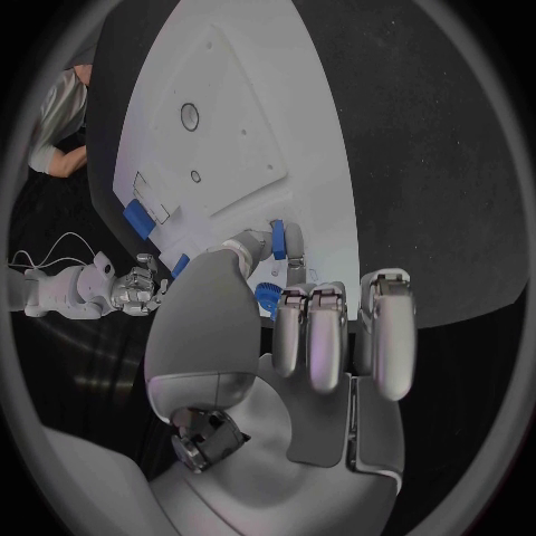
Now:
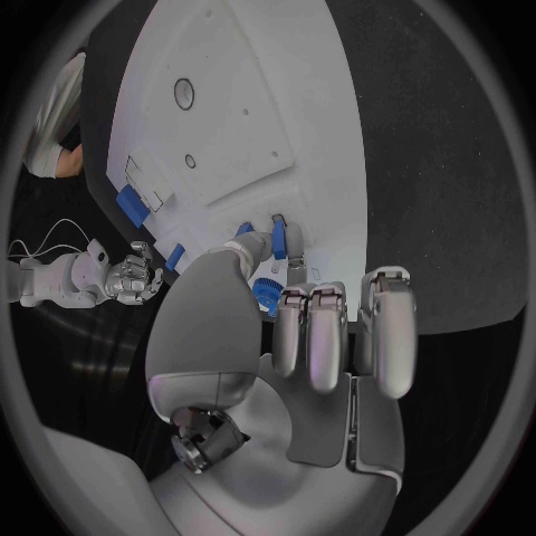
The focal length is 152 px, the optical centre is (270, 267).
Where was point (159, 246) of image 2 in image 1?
[164, 257]
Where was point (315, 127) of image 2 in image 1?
[303, 141]
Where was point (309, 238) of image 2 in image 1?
[305, 240]
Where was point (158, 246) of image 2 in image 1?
[163, 258]
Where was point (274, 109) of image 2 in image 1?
[267, 129]
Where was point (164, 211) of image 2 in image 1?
[170, 224]
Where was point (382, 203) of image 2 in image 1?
[368, 202]
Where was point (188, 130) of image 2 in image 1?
[193, 148]
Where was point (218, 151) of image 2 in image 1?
[220, 166]
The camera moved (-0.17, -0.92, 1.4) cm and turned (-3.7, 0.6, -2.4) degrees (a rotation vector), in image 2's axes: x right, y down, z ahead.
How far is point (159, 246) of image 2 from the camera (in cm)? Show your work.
Match in image 1: (164, 257)
Lens distortion: too large to triangulate
Depth by eye ≈ 25.7 cm
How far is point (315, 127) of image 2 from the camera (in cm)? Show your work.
Match in image 1: (303, 141)
Lens distortion: too large to triangulate
Depth by eye ≈ 8.2 cm
